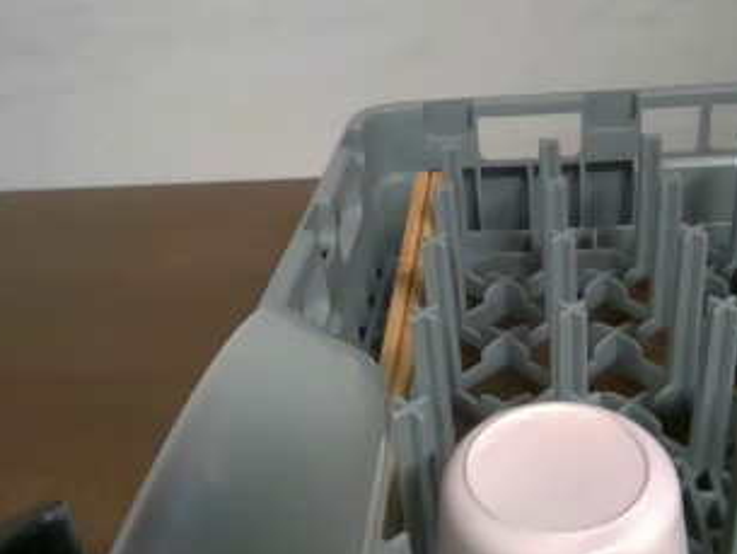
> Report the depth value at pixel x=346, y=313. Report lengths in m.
0.375 meters
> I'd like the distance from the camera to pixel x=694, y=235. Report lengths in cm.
31.1 centimeters
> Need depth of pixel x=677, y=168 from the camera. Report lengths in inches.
18.2 inches
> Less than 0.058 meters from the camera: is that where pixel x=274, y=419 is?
no
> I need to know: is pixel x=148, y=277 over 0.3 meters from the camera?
yes
